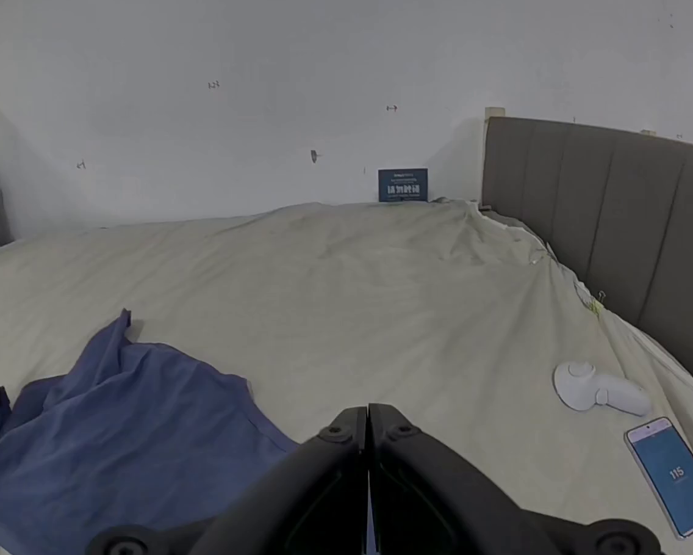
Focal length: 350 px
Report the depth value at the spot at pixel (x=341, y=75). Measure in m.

1.017

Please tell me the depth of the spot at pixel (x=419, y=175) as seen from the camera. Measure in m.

1.172

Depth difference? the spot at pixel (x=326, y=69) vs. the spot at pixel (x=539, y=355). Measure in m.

0.598

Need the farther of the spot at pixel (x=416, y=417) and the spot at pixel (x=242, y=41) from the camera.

spot at pixel (x=242, y=41)

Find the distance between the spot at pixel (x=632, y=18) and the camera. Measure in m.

0.830

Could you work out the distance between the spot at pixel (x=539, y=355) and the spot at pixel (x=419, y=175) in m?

0.895

